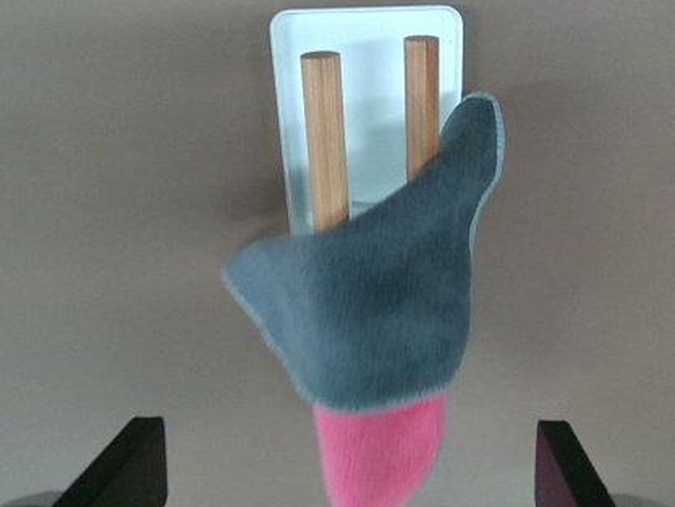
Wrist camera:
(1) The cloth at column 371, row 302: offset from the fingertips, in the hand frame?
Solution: 0.0 inches right; 0.3 inches up; 4.0 inches forward
